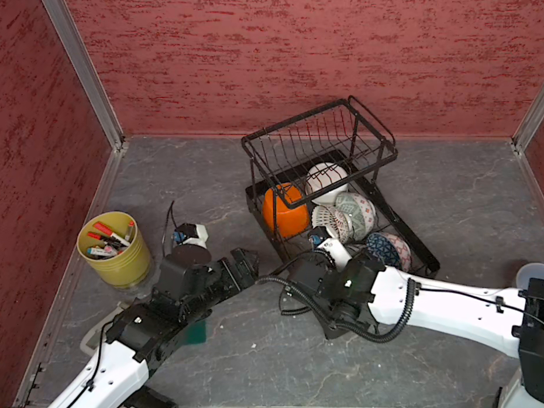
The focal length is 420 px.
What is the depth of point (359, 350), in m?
0.86
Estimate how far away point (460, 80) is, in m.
1.11
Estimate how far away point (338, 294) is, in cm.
57.3
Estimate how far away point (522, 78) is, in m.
1.12
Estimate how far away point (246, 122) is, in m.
1.24
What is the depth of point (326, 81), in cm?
111.4
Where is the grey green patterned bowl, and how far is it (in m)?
(361, 213), 0.935 m
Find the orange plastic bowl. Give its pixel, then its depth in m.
(285, 212), 0.951 m
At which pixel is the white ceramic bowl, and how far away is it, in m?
(327, 180), 0.813 m
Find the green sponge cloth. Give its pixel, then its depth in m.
(197, 332), 0.879 m
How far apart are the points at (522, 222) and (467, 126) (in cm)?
32.7
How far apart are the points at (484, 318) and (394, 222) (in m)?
0.53
